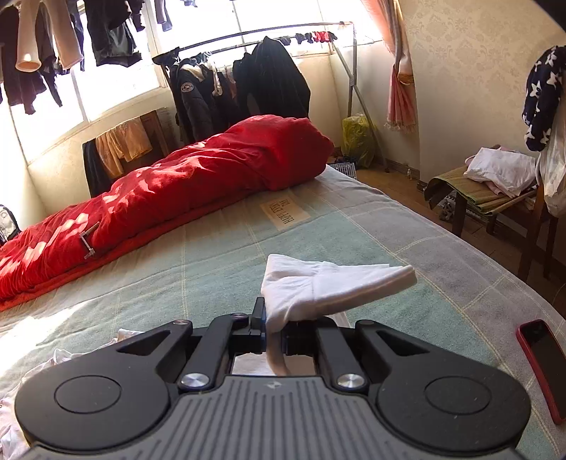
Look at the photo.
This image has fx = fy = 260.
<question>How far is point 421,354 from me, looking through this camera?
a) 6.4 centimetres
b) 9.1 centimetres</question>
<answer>a) 6.4 centimetres</answer>
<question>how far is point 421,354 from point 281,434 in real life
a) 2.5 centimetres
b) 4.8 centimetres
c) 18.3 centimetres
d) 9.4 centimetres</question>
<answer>b) 4.8 centimetres</answer>
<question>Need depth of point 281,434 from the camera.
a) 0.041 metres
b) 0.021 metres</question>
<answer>a) 0.041 metres</answer>
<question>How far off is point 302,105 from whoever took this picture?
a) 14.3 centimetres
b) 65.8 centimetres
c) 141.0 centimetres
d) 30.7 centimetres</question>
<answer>c) 141.0 centimetres</answer>
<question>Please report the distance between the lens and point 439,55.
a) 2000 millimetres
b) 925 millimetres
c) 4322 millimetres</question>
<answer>b) 925 millimetres</answer>
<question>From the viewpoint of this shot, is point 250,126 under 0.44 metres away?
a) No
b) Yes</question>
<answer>a) No</answer>
